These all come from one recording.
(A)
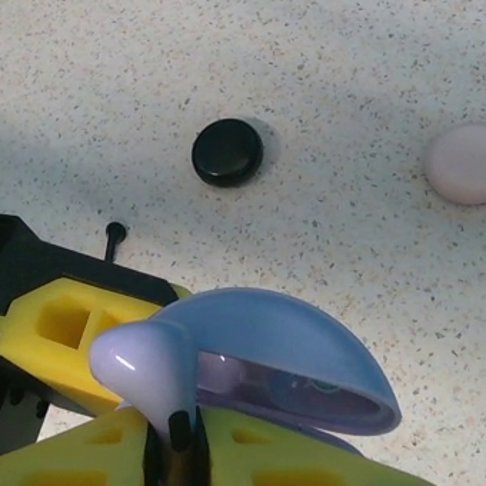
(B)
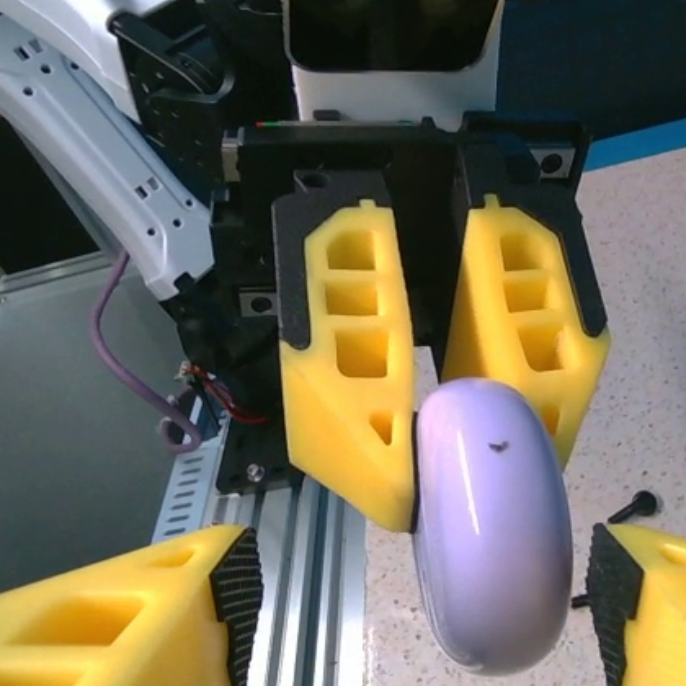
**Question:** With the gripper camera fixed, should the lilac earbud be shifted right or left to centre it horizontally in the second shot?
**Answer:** left

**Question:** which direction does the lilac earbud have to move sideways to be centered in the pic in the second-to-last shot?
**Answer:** right

